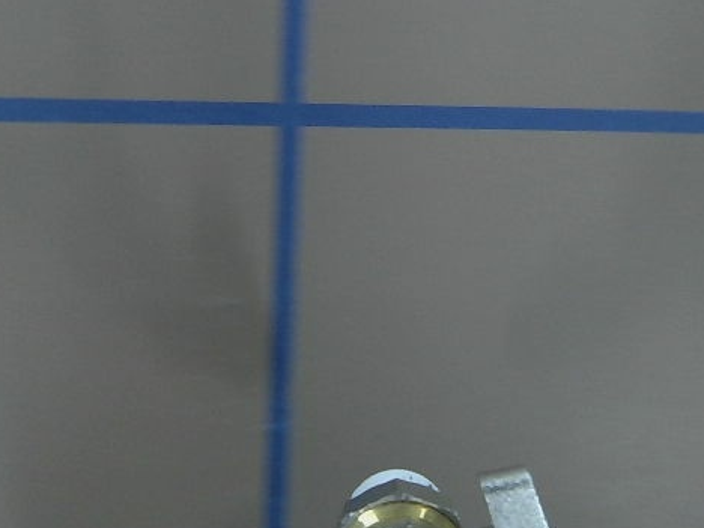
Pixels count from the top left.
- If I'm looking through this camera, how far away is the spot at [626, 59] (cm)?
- 31.4 centimeters
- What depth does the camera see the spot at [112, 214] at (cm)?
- 30.1 centimeters
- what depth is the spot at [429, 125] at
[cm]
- 31.0 centimeters
